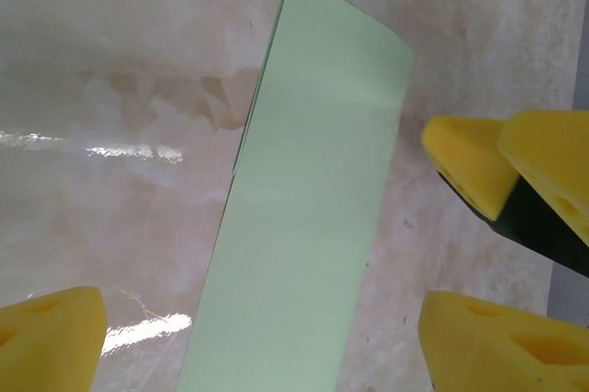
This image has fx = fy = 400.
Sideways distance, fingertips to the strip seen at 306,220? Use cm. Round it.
right 2 cm
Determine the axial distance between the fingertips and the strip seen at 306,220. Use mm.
about 96 mm
